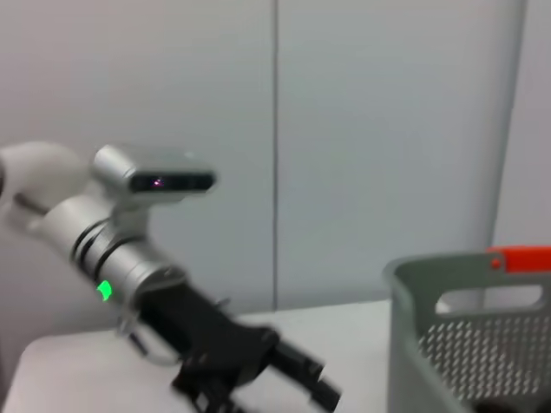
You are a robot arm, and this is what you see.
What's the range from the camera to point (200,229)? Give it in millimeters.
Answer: 742 millimeters
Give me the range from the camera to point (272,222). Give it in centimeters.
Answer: 75.8 centimeters
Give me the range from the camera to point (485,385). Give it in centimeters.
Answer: 53.4 centimeters
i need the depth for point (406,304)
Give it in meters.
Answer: 0.401 meters
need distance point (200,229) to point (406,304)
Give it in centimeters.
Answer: 40.0 centimeters
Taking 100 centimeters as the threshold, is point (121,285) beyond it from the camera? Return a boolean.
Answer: false
